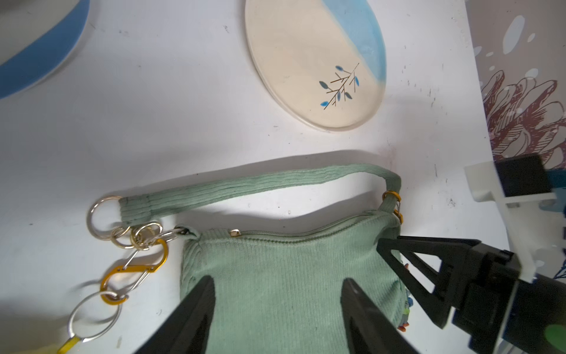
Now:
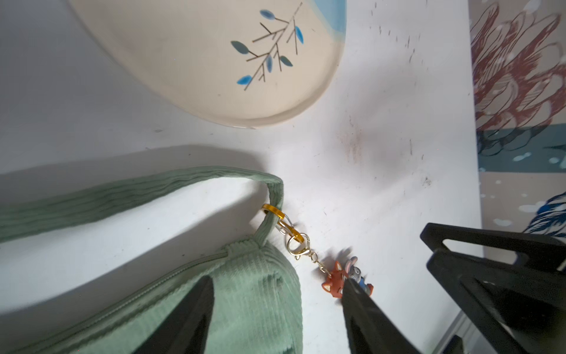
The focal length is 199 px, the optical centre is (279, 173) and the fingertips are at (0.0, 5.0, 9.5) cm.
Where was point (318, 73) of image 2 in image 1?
[368, 105]
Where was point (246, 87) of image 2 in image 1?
[325, 108]
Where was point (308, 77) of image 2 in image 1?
[361, 106]
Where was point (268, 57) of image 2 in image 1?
[338, 92]
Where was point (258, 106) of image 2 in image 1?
[331, 120]
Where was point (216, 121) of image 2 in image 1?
[309, 124]
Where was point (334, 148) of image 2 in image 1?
[376, 159]
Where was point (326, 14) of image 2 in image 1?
[373, 70]
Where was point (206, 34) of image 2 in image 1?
[307, 76]
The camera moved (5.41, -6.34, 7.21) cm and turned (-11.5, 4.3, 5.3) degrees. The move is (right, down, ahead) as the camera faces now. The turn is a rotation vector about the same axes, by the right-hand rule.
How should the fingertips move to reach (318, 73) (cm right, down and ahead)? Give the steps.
Same point in image 1: (368, 105)
Lens distortion: small
Without the rotation = (368, 105) rotated by (11.5, -4.3, -5.3) degrees = (349, 51)
Parallax in x = 349 - 318 = 31 px
Pixels from centre = 349 - 279 = 70 px
Depth = (focal length * move right - pixels from centre * move ahead) / parallax = (199 * 5.41 - 70 * 7.21) / 31 = (1076.59 - 504.7) / 31 = 571.89 / 31 = 18.4 cm
Right of the camera: about 3.6 cm
Down from the camera: about -8.6 cm
From the fingertips = (right, down, depth) - fingertips = (3.6, -8.6, 18.4) - (0.0, 5.0, 9.5) = (3.6, -13.6, 8.9) cm
Is that point where the fingertips would close? no
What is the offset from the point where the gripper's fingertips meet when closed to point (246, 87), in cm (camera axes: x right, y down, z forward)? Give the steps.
Same point in image 1: (325, 108)
Lens distortion: small
Without the rotation = (325, 108) rotated by (11.5, -4.3, -5.3) degrees = (304, 58)
Parallax in x = 304 - 246 = 58 px
Pixels from centre = 304 - 279 = 25 px
Depth = (focal length * move right - pixels from centre * move ahead) / parallax = (199 * 5.41 - 25 * 7.21) / 58 = (1076.59 - 180.25) / 58 = 896.34 / 58 = 15.5 cm
Right of the camera: about -2.6 cm
Down from the camera: about -6.2 cm
From the fingertips = (right, down, depth) - fingertips = (-2.6, -6.2, 15.5) - (0.0, 5.0, 9.5) = (-2.6, -11.2, 6.0) cm
Is that point where the fingertips would close? no
